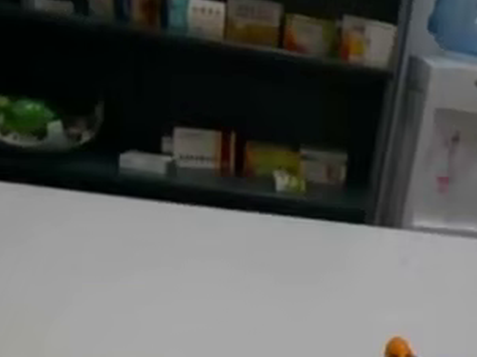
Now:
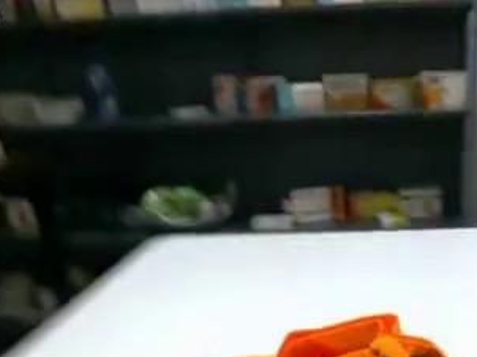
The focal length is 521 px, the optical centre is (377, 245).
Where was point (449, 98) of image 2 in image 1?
[372, 53]
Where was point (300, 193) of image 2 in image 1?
[185, 133]
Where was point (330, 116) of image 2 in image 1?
[231, 46]
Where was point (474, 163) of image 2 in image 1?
[389, 133]
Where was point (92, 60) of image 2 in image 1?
out of view
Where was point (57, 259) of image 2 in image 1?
out of view
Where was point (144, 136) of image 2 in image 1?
out of view
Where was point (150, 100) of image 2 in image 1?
out of view
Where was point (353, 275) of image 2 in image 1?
[156, 282]
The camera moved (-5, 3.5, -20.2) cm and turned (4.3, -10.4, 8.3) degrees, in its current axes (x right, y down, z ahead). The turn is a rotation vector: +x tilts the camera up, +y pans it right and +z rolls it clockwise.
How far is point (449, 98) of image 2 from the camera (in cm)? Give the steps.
Match in image 1: (372, 53)
Lens distortion: small
Corrected for the turn = (372, 53) rotated by (-4.3, 10.4, -8.3) degrees = (441, 90)
Shift in x = 441 - 449 = -8 px, too small to triangulate
Depth ≈ 158.2 cm
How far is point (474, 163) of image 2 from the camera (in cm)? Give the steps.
Match in image 1: (389, 133)
Lens distortion: small
Corrected for the turn = (389, 133) rotated by (-4.3, 10.4, -8.3) degrees = (470, 164)
Shift in x = 470 - 474 = -4 px, too small to triangulate
Depth ≈ 178.3 cm
